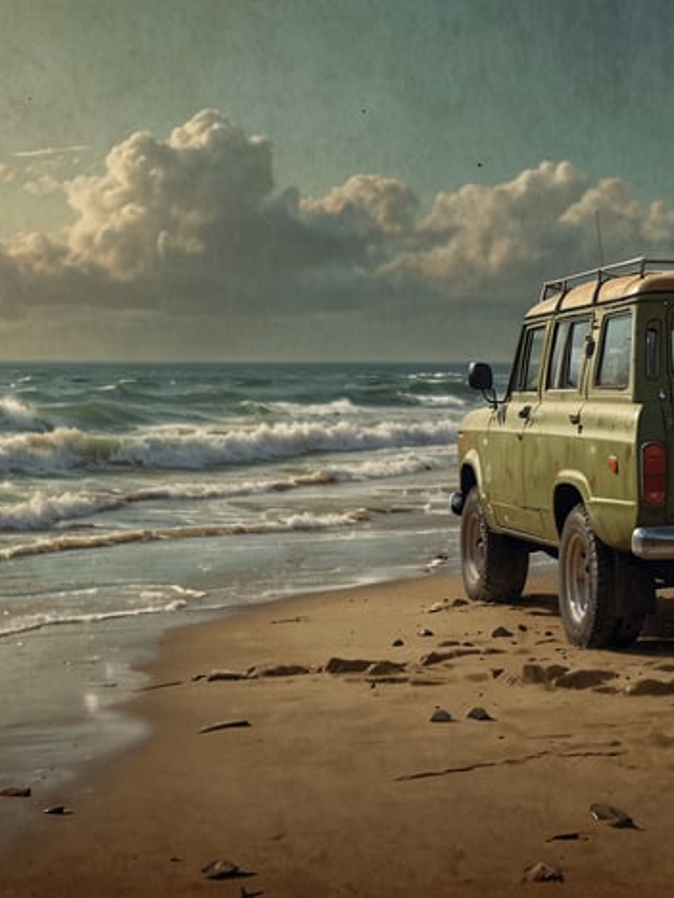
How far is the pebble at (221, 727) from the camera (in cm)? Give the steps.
Edge pixels: (197, 730), (251, 723)
True span ≈ 25.9 cm
Apparent span = √((251 - 197)² + (730 - 723)²) = 54 px
Focal length ≈ 1480 px
Distance = focal length × true span / apparent span = 1480 × 25.9 / 54 = 709.9 cm
